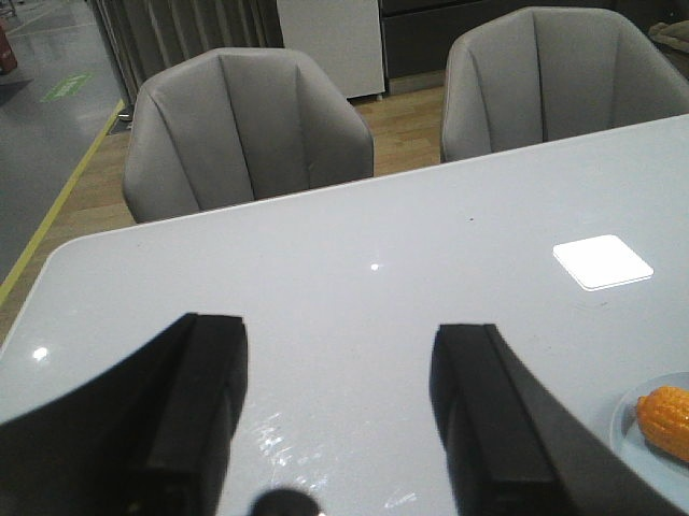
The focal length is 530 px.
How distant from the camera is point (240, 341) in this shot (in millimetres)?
106

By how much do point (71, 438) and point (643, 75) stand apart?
3.826 feet

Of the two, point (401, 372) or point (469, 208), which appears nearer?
point (401, 372)

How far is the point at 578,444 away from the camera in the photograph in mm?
76

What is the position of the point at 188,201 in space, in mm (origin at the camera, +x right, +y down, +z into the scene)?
(-325, -68, 1098)

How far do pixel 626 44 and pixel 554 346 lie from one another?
0.769 meters

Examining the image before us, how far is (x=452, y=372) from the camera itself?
0.096 metres

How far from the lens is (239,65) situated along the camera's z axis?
111.0 centimetres

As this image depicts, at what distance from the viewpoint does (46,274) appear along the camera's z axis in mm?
774

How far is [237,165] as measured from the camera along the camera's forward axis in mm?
1150

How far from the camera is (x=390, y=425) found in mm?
483

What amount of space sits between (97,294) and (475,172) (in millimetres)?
598

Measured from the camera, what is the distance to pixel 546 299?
23.38 inches

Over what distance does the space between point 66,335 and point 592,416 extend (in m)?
0.590

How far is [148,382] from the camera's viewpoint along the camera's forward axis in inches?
3.31

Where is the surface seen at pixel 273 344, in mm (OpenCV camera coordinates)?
(-80, 124, 592)

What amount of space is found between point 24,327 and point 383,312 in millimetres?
458

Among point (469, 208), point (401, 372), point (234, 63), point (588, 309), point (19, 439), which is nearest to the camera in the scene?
point (19, 439)

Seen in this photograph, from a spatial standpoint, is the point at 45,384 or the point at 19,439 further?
the point at 45,384

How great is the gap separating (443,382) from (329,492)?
15.08 inches

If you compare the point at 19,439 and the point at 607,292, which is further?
the point at 607,292

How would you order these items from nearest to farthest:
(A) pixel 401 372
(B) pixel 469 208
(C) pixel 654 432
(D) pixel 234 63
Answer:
(C) pixel 654 432 < (A) pixel 401 372 < (B) pixel 469 208 < (D) pixel 234 63

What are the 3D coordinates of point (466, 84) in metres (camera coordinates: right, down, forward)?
(0.237, -0.293, 1.035)
